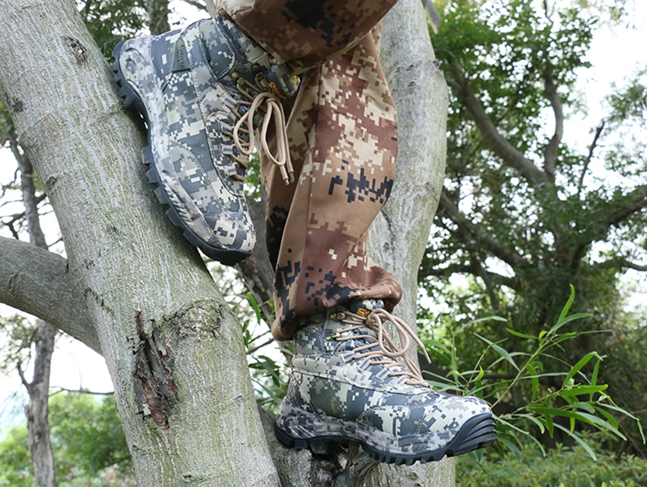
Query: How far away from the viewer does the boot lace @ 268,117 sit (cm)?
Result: 138.5 centimeters.
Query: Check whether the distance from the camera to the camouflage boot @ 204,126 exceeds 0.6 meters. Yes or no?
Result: Yes.
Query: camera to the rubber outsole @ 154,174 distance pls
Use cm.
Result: 132.4 centimeters.
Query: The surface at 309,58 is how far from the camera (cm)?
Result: 136.8 centimeters.
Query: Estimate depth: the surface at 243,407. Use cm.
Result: 125.7 centimeters.
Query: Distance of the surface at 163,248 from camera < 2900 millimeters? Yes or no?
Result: Yes.
